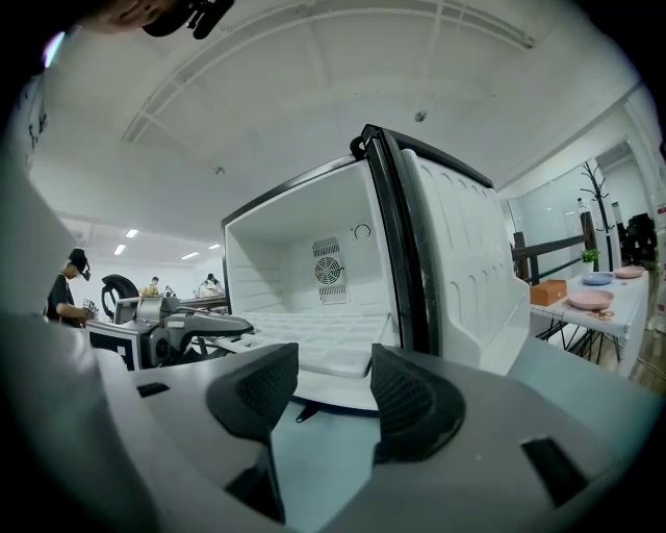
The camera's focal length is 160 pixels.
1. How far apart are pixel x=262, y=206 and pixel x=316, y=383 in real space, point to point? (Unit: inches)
15.5 in.
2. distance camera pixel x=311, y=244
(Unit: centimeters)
48.1 cm.
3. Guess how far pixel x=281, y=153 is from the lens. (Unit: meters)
2.508 m.
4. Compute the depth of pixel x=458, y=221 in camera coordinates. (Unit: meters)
0.193 m.
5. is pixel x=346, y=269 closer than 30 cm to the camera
Nope.
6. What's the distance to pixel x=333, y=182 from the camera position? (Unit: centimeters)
25.2 cm.
